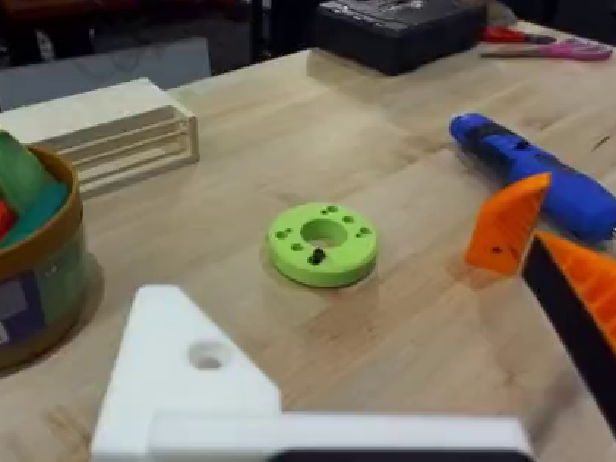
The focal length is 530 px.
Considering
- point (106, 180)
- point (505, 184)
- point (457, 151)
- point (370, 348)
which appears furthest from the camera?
point (457, 151)

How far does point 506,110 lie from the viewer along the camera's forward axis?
0.677m

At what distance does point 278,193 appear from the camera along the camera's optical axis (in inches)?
19.99

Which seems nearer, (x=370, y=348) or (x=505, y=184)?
(x=370, y=348)

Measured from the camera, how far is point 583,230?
1.501 ft

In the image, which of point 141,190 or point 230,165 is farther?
point 230,165

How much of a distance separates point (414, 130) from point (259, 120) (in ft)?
0.591

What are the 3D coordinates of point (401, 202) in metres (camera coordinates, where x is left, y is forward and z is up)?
(-0.088, 0.507, 0.027)

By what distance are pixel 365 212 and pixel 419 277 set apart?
0.295ft

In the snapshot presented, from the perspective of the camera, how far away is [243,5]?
3602mm

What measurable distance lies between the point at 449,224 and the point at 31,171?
13.46 inches

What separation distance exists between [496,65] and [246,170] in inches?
18.21

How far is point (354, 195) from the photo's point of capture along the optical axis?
513 millimetres

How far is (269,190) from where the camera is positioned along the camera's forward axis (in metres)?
0.509

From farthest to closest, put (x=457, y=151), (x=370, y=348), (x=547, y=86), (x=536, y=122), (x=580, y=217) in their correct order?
(x=547, y=86), (x=536, y=122), (x=457, y=151), (x=580, y=217), (x=370, y=348)

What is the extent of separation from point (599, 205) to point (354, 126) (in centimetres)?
27.3

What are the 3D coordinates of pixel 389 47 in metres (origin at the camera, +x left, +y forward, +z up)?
(-0.110, 0.722, 0.247)

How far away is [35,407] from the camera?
12.38 inches

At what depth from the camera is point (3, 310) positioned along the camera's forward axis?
29.7 centimetres

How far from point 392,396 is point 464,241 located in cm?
17.9

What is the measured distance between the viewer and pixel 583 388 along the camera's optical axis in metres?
0.354

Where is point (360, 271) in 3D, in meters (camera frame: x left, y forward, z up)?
(-0.040, 0.410, -0.031)

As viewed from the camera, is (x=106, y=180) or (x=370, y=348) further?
(x=106, y=180)
